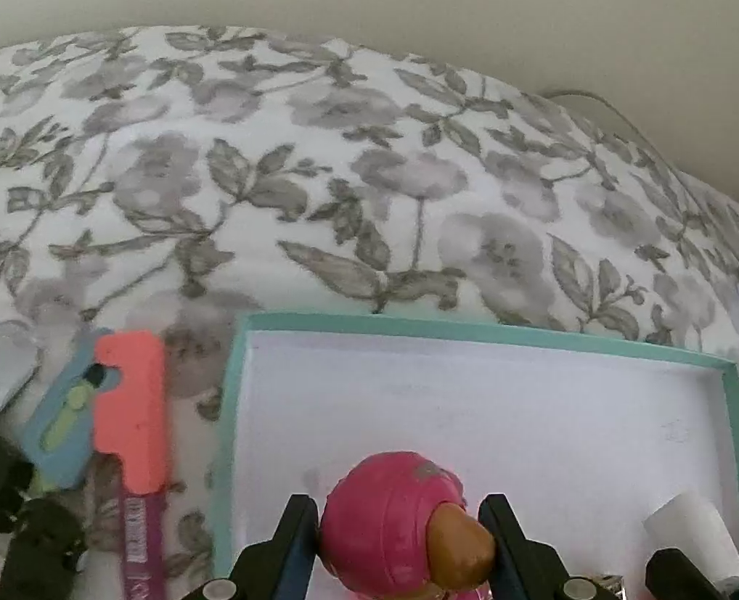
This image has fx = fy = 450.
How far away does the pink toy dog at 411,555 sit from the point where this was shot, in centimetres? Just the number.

8.2

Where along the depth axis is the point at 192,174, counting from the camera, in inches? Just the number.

9.6

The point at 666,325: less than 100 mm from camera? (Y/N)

N.

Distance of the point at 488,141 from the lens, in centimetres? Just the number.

30.1

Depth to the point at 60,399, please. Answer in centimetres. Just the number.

15.9

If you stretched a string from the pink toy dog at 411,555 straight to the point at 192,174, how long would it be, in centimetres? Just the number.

23.8

